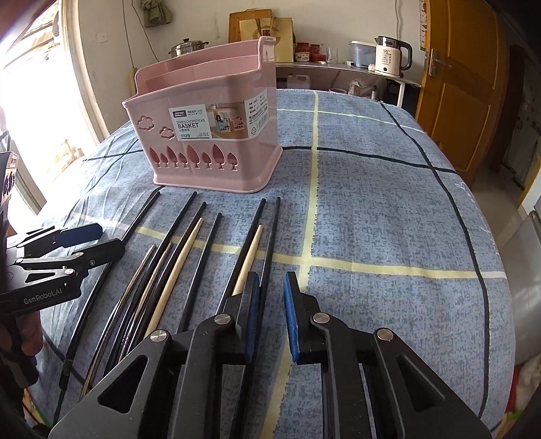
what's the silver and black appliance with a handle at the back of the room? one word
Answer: Kettle
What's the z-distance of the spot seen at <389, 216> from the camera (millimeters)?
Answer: 157
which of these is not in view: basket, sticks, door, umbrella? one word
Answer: Umbrella
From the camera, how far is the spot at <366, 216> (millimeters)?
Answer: 159
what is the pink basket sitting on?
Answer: The pink basket is on a table covered with a blue-grey cloth.
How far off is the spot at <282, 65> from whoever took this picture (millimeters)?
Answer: 860
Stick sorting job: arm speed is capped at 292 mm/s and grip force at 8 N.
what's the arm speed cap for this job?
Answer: The arm speed is capped at 292 mm/s.
